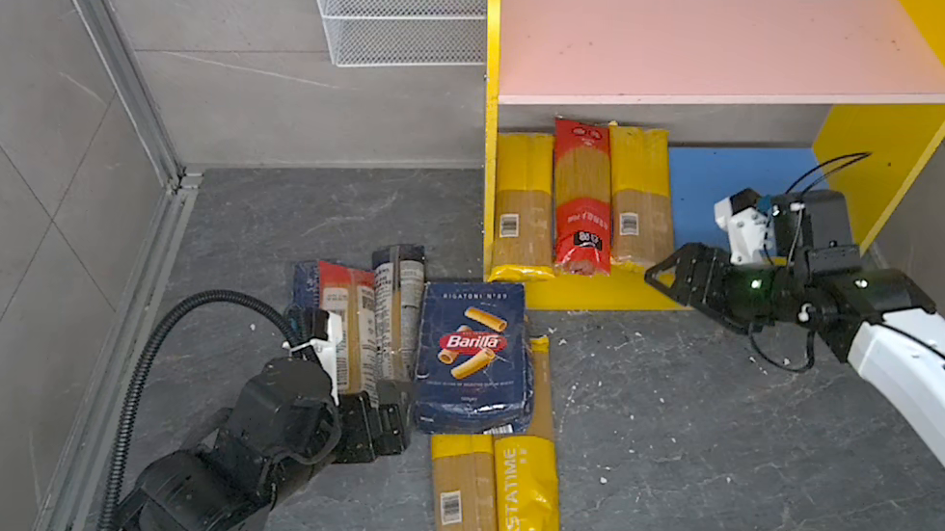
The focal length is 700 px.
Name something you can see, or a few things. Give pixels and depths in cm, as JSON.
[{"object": "yellow spaghetti pack top", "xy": [524, 165], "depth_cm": 100.0}]
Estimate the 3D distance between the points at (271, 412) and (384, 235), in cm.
64.7
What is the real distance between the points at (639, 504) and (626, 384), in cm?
16.1
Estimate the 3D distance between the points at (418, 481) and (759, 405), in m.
0.466
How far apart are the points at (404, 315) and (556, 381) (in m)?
0.233
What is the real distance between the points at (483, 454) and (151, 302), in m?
0.571
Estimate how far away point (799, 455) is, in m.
0.909
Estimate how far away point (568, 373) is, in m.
0.979
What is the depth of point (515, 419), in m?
0.870
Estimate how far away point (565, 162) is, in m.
1.000
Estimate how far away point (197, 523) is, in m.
0.481
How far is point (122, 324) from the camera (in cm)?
108.8
